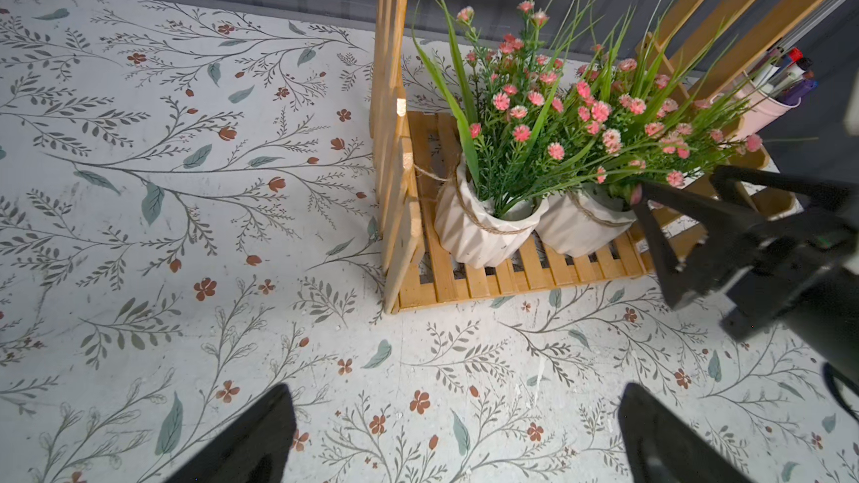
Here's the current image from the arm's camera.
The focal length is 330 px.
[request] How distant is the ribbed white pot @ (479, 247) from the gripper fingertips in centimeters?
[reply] 19.5 centimetres
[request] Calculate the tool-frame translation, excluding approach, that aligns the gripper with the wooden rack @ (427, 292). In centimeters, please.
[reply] left: 2.4 centimetres, down: 11.0 centimetres
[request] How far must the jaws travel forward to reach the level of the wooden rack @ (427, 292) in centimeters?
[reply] 17.5 centimetres
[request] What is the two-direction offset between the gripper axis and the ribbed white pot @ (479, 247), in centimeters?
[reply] right: 2.2 centimetres, down: 6.9 centimetres
